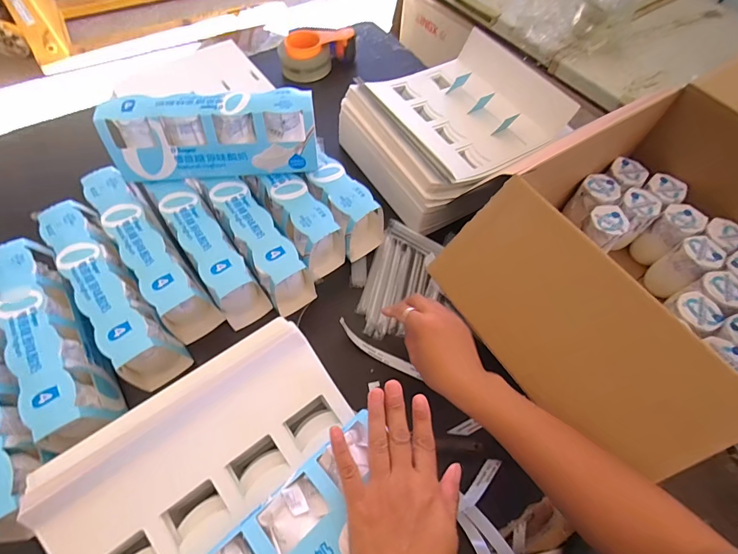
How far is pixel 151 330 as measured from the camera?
473mm

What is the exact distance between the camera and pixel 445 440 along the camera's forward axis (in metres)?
0.494

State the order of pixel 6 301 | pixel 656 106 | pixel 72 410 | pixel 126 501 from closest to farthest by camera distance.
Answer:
pixel 126 501 < pixel 72 410 < pixel 6 301 < pixel 656 106

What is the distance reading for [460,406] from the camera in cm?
40.6

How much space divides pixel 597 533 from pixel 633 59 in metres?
0.983

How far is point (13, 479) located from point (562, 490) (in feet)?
1.684

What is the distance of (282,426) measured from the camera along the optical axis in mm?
402

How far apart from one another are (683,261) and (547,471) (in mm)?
371

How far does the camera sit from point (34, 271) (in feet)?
1.611

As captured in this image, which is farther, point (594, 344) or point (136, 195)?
point (136, 195)

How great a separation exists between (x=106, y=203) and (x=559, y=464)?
0.629m

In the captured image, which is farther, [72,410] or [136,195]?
[136,195]

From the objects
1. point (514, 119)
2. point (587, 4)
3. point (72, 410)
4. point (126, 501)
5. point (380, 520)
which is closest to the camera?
point (380, 520)

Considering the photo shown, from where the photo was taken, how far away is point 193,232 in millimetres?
523

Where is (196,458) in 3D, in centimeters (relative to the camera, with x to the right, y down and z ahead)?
(-16.2, 17.1, 37.1)

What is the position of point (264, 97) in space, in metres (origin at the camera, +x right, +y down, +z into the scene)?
(-0.136, -0.233, 0.514)

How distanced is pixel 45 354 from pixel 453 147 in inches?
24.38

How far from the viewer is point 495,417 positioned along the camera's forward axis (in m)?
0.388

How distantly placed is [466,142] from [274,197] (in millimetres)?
333

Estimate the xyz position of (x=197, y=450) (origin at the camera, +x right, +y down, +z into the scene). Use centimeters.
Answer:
(-16.1, 16.4, 37.2)

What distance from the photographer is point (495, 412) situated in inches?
15.29

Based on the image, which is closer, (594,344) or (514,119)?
(594,344)

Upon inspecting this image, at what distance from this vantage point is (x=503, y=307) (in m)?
0.538
